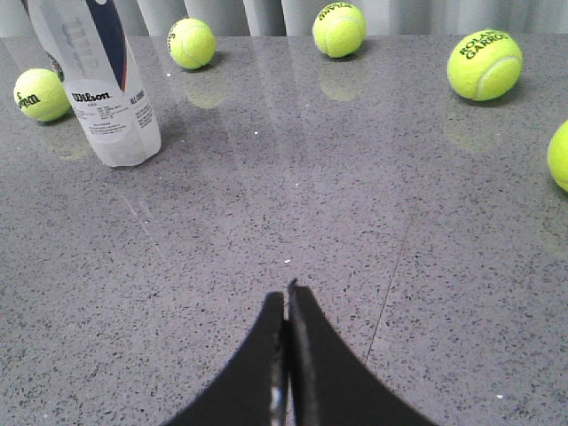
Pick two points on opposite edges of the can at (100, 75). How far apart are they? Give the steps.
Actual size ≈ 6.7 cm
Opposite edges: (65, 89), (135, 62)
Size in pixels = √((135 - 65)² + (89 - 62)²) = 75 px
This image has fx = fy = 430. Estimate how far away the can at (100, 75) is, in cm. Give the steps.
Distance = focal length · actual size / size in pixels = 430 · 6.7 / 75 = 38.4 cm
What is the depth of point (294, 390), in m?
0.097
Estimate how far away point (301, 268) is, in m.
0.316
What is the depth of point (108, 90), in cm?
40.0
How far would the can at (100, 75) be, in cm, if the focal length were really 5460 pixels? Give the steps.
Distance = focal length · actual size / size in pixels = 5460 · 6.7 / 75 = 487.8 cm
